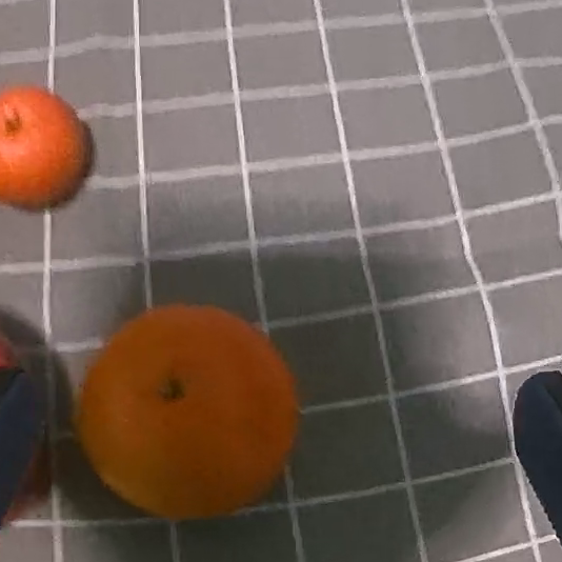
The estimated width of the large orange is 6.3 centimeters.
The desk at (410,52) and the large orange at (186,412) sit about 18.3 centimeters from each other.
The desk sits 27.5 centimeters from the camera.
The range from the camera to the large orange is 16.6 centimeters.
